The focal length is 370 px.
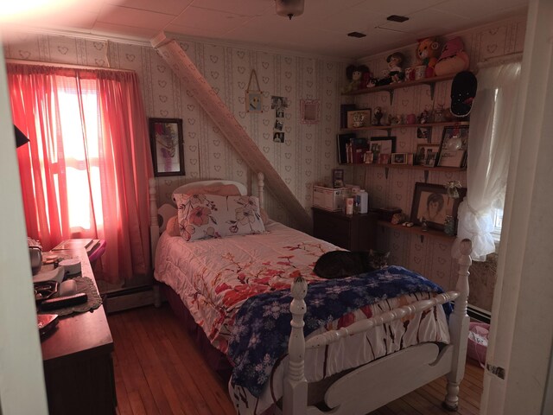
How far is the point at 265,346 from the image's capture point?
1.57m

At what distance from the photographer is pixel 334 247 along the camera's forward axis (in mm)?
2863

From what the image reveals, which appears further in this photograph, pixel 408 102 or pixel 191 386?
pixel 408 102

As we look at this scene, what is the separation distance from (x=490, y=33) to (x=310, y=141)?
1.77 metres

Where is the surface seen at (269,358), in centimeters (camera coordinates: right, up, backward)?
(-3, -62, -153)

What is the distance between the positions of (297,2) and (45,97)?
1971 millimetres

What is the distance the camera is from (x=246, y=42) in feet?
10.8

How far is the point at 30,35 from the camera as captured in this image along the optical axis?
2.73 metres

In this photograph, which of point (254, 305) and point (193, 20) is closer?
point (254, 305)

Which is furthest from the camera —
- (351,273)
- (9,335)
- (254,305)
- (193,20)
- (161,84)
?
(161,84)

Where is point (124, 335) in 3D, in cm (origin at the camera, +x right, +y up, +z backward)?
(-118, -99, -289)

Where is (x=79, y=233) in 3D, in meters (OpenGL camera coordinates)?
(-1.59, -0.21, -3.01)

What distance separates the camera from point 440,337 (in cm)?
197

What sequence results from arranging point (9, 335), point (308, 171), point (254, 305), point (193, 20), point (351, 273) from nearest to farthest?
point (9, 335), point (254, 305), point (351, 273), point (193, 20), point (308, 171)

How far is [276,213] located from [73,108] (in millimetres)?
2112

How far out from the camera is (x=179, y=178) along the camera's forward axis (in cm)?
343

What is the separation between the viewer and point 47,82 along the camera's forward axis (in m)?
2.76

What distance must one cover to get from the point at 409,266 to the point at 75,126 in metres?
3.19

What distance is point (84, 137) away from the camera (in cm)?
292

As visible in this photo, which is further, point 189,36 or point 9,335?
point 189,36

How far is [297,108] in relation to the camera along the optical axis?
3.74 meters

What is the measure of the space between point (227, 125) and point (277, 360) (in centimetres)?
250

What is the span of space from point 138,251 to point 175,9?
191 cm
